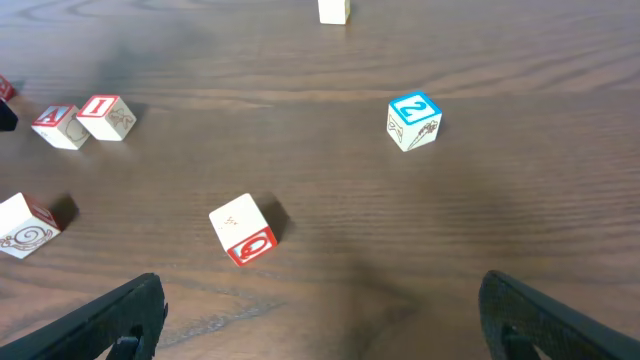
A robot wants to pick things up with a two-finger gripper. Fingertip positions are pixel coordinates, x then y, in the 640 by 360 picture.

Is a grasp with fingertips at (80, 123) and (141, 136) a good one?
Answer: No

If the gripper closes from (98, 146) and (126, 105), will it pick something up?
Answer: Yes

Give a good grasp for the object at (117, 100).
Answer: [[97, 156], [126, 97]]

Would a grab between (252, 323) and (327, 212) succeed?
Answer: No

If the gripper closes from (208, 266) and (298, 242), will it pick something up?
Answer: Yes

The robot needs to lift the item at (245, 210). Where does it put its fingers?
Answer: [[212, 255], [279, 214]]

